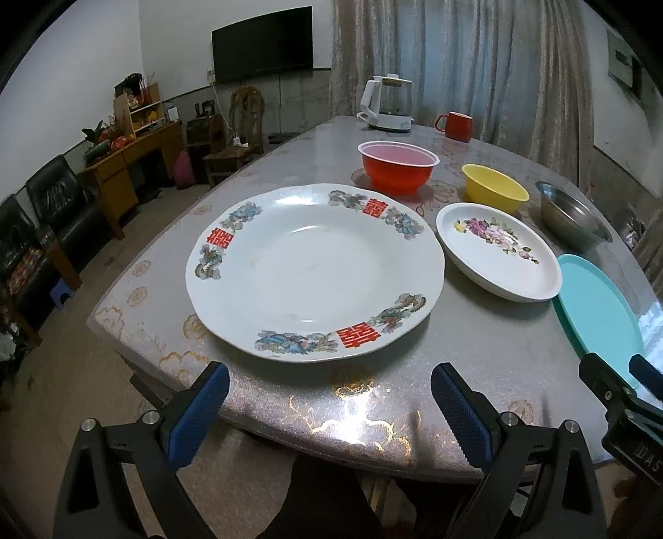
How much farther the spot at (217, 110) is than the spot at (353, 401) from the camera: 67.5 inches.
From where the picture was taken, the spot at (364, 202) is about 9.6 inches away.
Taking the spot at (185, 450) as the reference, the spot at (382, 437) is farther away by 2.7 inches.
In terms of distance to the camera, between the spot at (221, 117) and the spot at (223, 219) the larger belongs to the spot at (221, 117).
The spot at (382, 437) and the spot at (185, 450) are 4.3 inches apart.
distance from the spot at (353, 401) to the spot at (221, 117) is roughly 106.4 inches
